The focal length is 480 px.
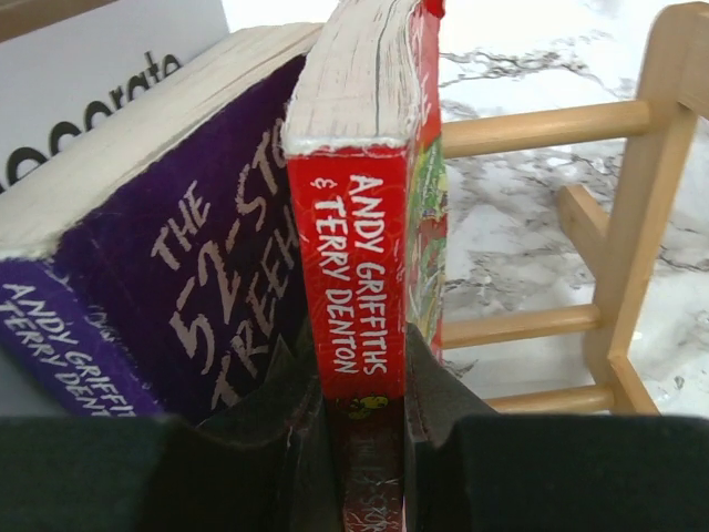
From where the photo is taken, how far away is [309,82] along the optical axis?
0.230ft

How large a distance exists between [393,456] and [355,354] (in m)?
0.029

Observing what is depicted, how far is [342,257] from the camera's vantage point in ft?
0.230

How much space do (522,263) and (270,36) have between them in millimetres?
219

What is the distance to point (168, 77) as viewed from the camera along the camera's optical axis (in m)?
0.125

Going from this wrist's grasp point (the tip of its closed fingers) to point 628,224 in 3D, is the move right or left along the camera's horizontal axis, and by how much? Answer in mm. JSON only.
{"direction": "right", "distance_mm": 122}

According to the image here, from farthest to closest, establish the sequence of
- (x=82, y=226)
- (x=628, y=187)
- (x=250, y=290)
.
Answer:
(x=628, y=187), (x=250, y=290), (x=82, y=226)

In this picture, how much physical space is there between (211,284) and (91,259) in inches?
1.10

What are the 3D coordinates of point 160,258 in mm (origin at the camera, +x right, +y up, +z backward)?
(-31, 1, -80)

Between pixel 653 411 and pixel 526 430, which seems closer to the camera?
pixel 526 430

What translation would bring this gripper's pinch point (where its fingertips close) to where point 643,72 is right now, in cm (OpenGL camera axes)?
(11.2, 10.0, -3.7)

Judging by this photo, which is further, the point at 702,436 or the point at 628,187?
the point at 628,187

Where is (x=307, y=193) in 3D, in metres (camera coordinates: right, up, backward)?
(-0.006, 0.010, -0.064)

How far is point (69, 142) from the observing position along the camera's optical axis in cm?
9.2

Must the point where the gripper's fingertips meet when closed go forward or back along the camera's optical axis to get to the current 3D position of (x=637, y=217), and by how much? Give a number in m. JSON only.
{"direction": "forward", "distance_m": 0.056}

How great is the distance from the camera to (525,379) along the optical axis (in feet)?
0.975

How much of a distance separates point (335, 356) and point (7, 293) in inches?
1.85

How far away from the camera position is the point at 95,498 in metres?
0.032

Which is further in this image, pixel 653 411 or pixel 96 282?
pixel 653 411

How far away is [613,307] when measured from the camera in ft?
0.785

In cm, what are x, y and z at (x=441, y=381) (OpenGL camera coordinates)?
(1.7, -2.3, -9.3)

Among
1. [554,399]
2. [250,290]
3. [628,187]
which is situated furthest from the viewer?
[554,399]

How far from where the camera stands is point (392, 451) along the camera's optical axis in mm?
96

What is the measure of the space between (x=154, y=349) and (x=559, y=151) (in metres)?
0.306

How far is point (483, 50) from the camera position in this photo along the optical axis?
330 mm

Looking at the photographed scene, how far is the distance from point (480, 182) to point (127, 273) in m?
0.277

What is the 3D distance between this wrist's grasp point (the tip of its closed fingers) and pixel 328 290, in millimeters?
77
